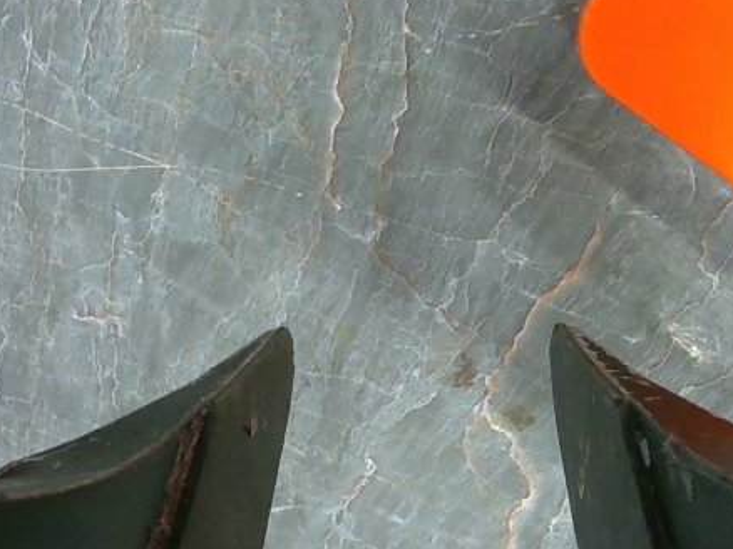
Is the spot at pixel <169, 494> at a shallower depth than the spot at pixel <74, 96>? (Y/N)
Y
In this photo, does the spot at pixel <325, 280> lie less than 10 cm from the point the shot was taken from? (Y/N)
N
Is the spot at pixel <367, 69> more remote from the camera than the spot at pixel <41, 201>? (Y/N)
N
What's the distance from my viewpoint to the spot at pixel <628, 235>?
20.7 cm
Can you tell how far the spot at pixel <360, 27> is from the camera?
21.3 cm
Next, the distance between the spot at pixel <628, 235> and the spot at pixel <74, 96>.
20.3 cm
